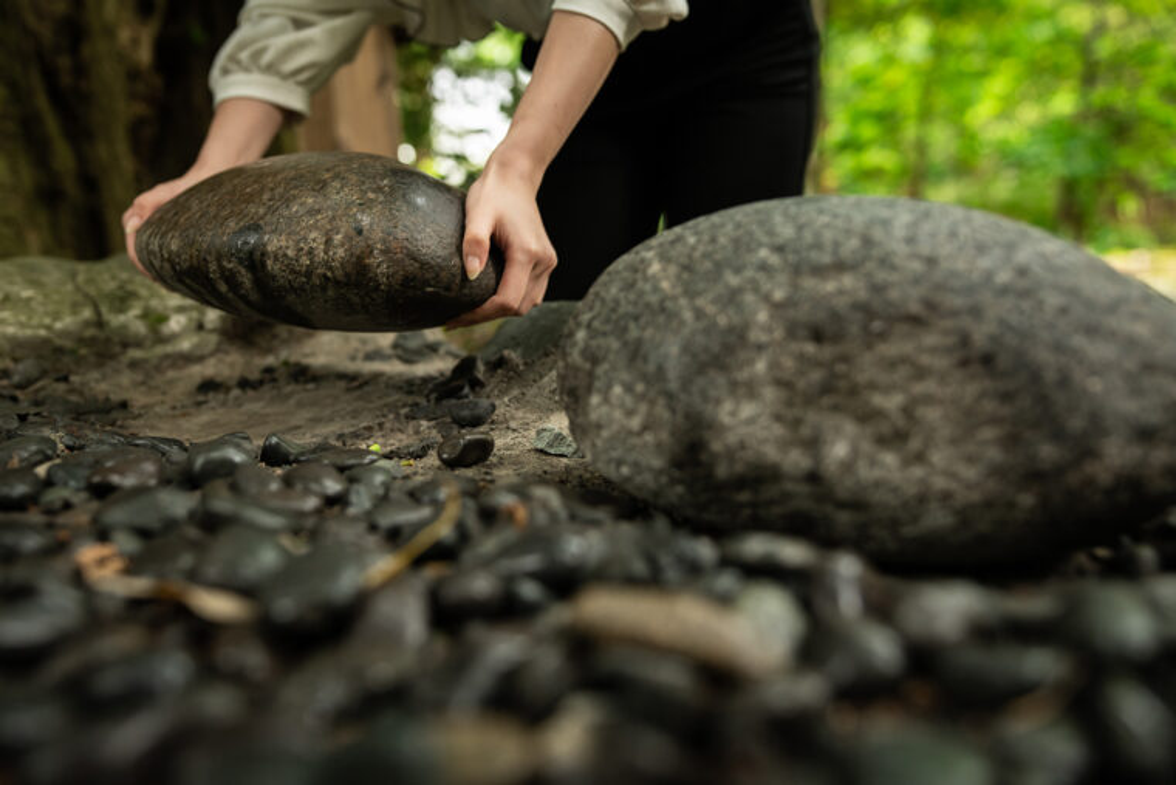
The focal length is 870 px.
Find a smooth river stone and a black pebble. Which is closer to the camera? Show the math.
Smooth river stone: pixel (321, 245), depth: about 74.1 cm
Black pebble: pixel (314, 590), depth: about 42.2 cm
Comparison: 42.2 < 74.1
Answer: black pebble
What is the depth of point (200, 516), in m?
0.522
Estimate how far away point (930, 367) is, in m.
0.499
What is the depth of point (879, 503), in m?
0.496
